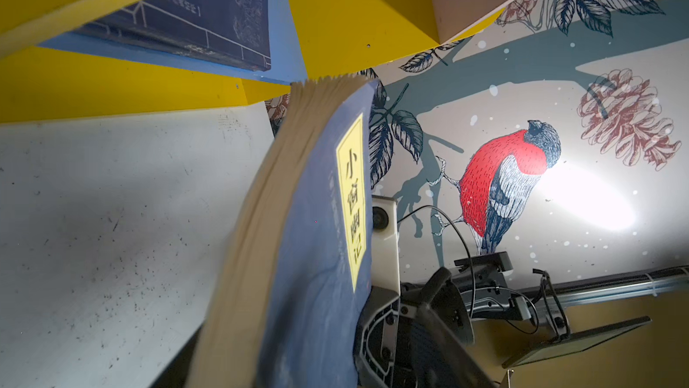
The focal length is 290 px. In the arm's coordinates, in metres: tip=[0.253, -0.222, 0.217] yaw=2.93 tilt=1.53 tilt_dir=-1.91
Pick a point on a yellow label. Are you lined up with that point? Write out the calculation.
Yellow label: at (351, 146)
Where the gripper would land if lowered vertically: left of the picture
Offset right in the picture ≈ -0.023 m (as if seen from straight overhead; perspective puts the point's pixel right of the landing spot)
Offset up in the picture ≈ 0.052 m
Picture right, in the arm's axes = (cos(yaw), sin(yaw)) = (cos(2.93), sin(2.93)) = (-0.978, 0.210)
Picture up, in the arm's axes = (-sin(yaw), cos(yaw)) = (-0.210, -0.978)
Move = offset right · picture right + offset up · picture up = -0.023 · (-0.978, 0.210) + 0.052 · (-0.210, -0.978) = (0.012, -0.056) m
New position = tip + move = (0.253, -0.222) + (0.012, -0.056) = (0.265, -0.278) m
Distance to move = √(0.012² + (-0.056)²) = 0.057 m
Lined up (within 0.02 m)? 0.057 ≥ 0.02, so no
